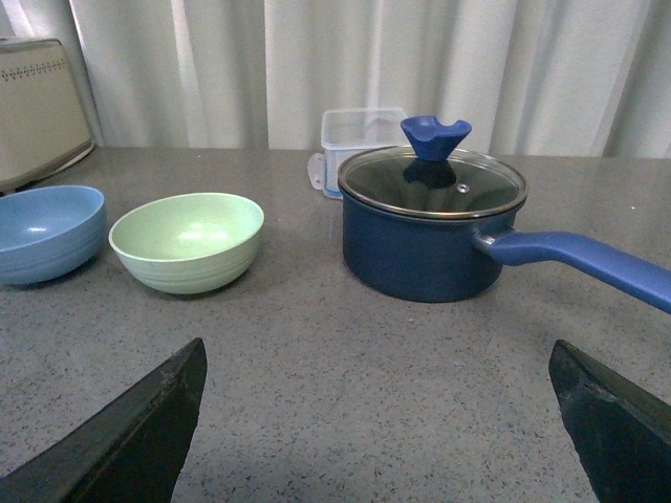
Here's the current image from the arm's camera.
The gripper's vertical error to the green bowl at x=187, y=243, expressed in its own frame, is 5 inches down.
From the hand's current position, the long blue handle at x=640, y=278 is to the right.
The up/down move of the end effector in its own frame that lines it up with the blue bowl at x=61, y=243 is 4 inches down.
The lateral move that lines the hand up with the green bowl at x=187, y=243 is 6 inches to the left.
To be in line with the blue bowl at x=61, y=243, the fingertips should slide 10 inches to the left.
